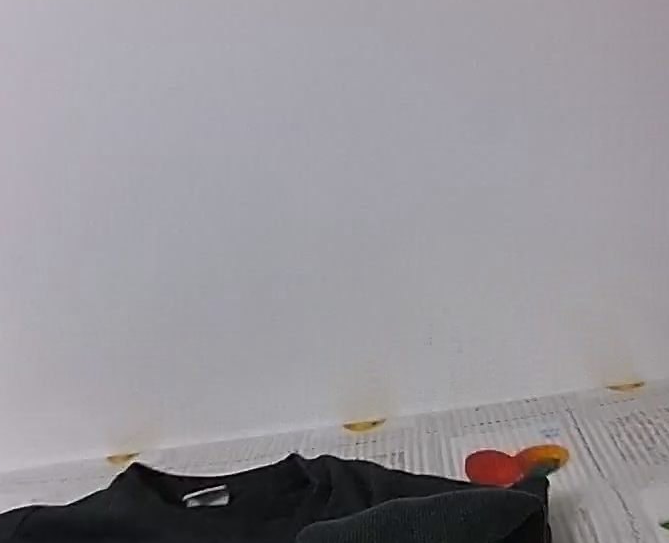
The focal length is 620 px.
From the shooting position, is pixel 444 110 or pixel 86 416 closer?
pixel 444 110

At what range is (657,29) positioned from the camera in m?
0.45

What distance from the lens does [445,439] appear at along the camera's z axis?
1.572ft

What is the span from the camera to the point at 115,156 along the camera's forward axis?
51.4 centimetres

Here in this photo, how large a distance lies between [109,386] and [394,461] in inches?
11.22

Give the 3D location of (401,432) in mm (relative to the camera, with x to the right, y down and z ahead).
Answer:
(56, 135, 508)

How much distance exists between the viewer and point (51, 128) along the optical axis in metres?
0.51

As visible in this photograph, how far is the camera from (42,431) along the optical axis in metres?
0.58

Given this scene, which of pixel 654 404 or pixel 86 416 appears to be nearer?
pixel 654 404

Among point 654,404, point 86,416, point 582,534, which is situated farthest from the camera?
point 86,416

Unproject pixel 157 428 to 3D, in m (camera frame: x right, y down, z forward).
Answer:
(-0.172, 0.145, 0.566)

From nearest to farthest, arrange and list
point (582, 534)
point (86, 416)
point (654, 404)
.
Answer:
point (582, 534), point (654, 404), point (86, 416)

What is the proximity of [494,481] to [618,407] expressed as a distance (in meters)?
0.14

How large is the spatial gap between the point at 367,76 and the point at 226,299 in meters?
0.22

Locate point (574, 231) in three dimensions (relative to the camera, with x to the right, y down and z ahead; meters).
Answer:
(0.198, -0.039, 0.494)

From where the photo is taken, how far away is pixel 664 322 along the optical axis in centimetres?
50.2

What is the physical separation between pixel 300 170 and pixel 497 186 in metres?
0.16

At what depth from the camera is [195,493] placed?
46.2 centimetres

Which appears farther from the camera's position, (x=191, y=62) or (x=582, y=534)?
(x=191, y=62)

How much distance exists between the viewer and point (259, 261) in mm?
522

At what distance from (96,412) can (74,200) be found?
8.11 inches

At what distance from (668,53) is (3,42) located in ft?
1.90

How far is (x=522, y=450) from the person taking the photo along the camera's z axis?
0.44 metres
